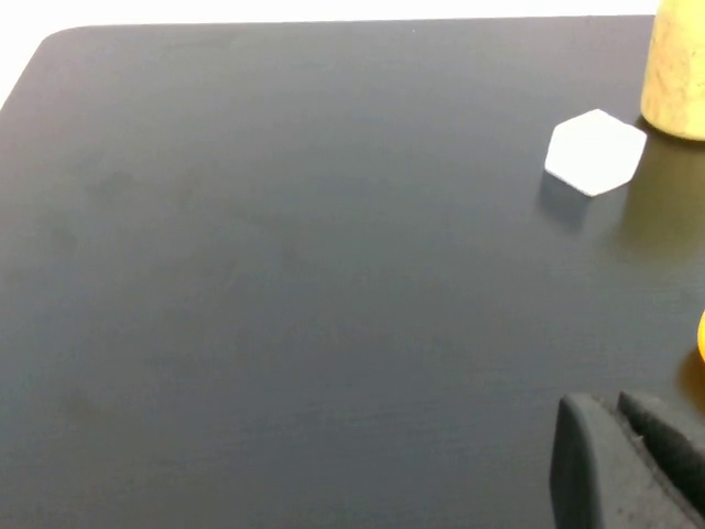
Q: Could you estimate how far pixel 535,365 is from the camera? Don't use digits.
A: Twenty-five centimetres
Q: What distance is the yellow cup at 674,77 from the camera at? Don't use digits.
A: Thirty-eight centimetres
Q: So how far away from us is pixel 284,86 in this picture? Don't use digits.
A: Forty-four centimetres
